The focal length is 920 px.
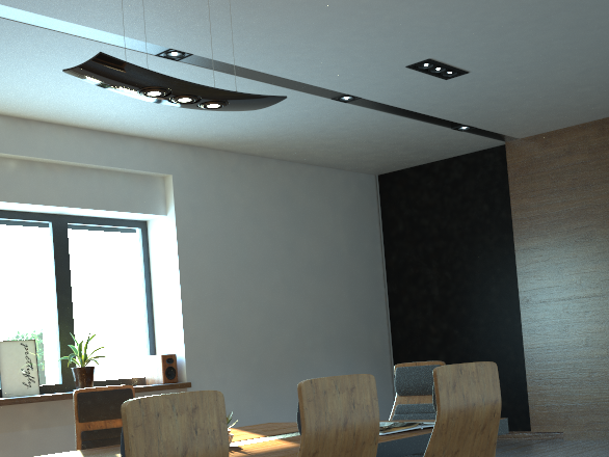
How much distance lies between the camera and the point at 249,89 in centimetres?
864

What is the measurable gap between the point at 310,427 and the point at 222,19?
4.49 m

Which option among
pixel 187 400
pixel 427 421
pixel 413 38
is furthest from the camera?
pixel 413 38

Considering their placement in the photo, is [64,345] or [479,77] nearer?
[479,77]

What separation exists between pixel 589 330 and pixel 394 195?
3435 mm

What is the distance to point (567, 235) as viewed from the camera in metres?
11.0

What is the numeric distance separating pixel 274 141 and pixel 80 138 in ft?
7.47

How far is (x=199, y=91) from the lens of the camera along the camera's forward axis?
4.58 metres

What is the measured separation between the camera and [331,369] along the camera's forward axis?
11.7m

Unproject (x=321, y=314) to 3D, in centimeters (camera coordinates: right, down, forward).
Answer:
(22, 110, 1177)

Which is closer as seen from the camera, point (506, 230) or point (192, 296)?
point (192, 296)

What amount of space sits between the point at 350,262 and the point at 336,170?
1.24 metres

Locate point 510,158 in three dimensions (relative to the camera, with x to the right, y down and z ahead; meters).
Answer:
(2.57, -0.87, 11.54)

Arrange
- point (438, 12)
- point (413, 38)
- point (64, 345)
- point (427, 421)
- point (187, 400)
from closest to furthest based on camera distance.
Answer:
point (187, 400) < point (427, 421) < point (438, 12) < point (413, 38) < point (64, 345)

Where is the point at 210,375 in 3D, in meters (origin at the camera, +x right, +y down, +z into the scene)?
(-1.05, 1.65, 10.23)

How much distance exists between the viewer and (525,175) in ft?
37.4

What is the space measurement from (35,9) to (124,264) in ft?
13.9

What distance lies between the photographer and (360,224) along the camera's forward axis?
1264cm

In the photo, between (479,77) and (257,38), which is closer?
(257,38)

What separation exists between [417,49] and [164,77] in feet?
12.8

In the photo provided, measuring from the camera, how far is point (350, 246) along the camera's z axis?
40.7 ft

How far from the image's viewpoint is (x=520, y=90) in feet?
30.7

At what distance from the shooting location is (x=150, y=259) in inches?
413
